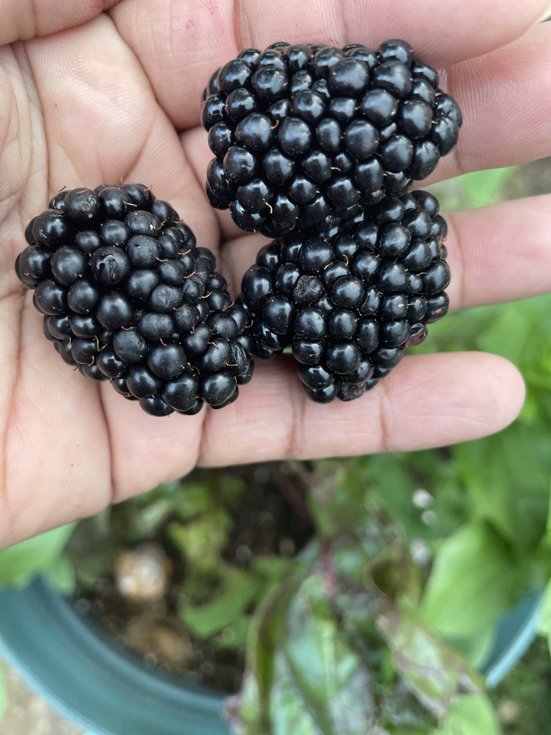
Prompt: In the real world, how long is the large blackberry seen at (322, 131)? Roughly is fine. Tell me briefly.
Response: Maybe 4 cm.

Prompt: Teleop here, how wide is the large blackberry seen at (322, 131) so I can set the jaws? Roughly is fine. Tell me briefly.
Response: About 3 cm, judging by the image.

